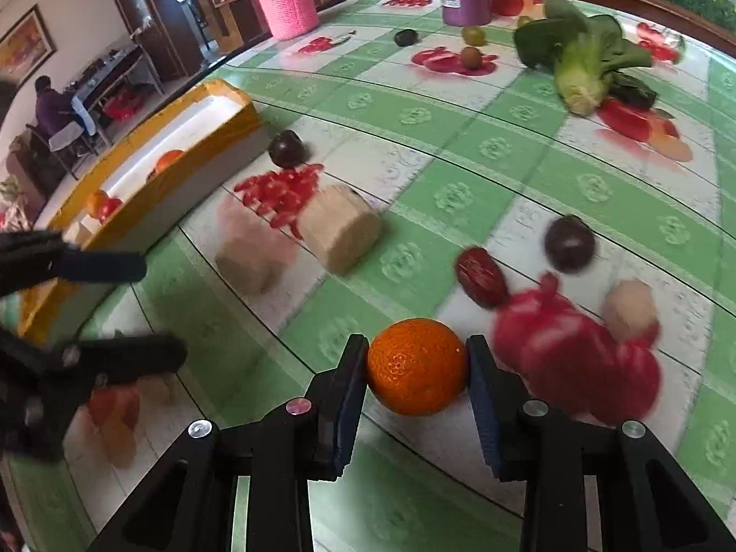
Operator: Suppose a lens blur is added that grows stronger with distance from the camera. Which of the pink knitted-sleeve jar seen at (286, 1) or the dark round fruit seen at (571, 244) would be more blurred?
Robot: the pink knitted-sleeve jar
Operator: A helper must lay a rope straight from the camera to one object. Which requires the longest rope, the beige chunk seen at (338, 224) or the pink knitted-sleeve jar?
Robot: the pink knitted-sleeve jar
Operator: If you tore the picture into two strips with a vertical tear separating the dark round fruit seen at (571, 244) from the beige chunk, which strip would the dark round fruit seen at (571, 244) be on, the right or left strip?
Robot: right
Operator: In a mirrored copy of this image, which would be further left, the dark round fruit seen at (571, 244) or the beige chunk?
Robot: the dark round fruit
